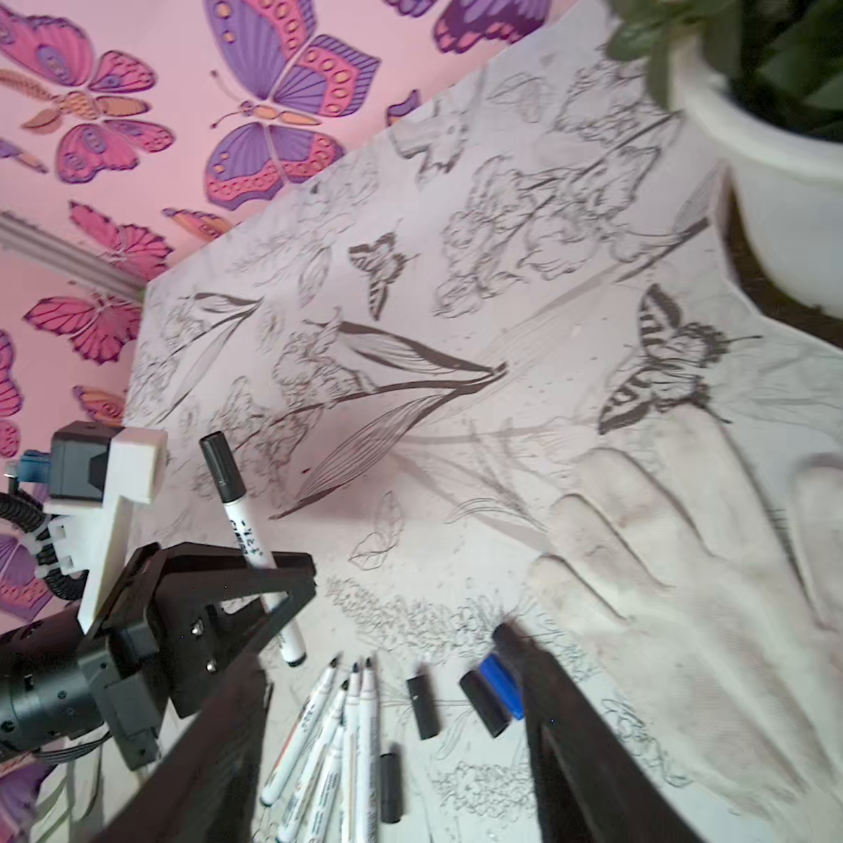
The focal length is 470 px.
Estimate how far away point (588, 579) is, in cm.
26.8
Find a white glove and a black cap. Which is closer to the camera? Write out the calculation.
White glove: at (771, 671), depth ≈ 21.4 cm
Black cap: at (214, 446), depth ≈ 24.6 cm
Depths: 21.4 < 24.6
Closer to the camera: white glove
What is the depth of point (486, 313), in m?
0.363
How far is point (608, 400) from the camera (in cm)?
29.2
